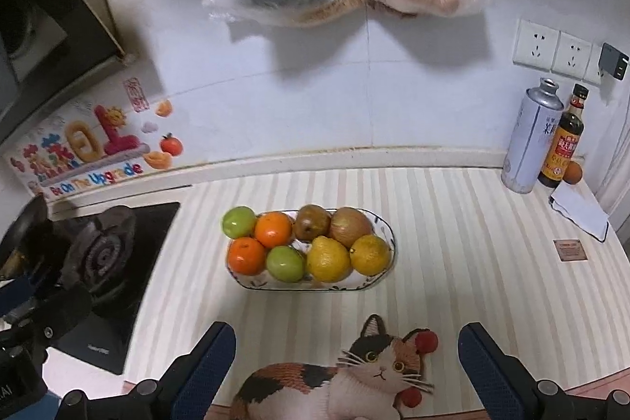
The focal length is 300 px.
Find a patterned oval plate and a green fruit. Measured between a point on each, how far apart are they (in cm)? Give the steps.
Patterned oval plate: at (260, 282), depth ≈ 45.7 cm
Green fruit: at (239, 221), depth ≈ 46.1 cm
Difference in the image plane ≈ 10.4 cm
Depth difference = 46.1 - 45.7 = 0.4 cm
Straight-line distance = √(difference in the image plane² + depth difference²) = √(10.4² + 0.4²) = 10.4 cm
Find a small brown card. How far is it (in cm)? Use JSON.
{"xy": [570, 249], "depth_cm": 45.5}
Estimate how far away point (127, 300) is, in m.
0.458
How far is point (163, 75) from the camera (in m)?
0.423
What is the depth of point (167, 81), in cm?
43.5
